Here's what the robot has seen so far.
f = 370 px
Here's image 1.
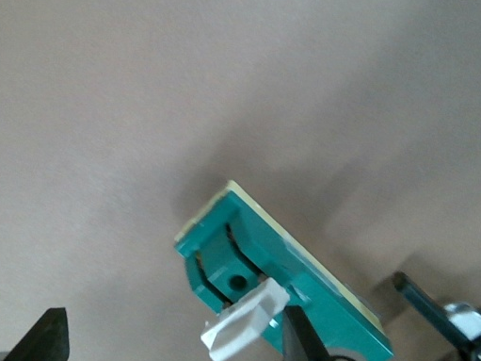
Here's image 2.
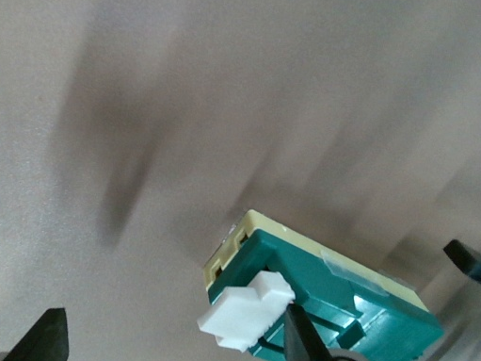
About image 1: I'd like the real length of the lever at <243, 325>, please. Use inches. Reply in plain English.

It measures roughly 1.6 inches.

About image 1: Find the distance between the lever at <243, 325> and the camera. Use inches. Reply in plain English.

The camera is 5.7 inches from the lever at <243, 325>.

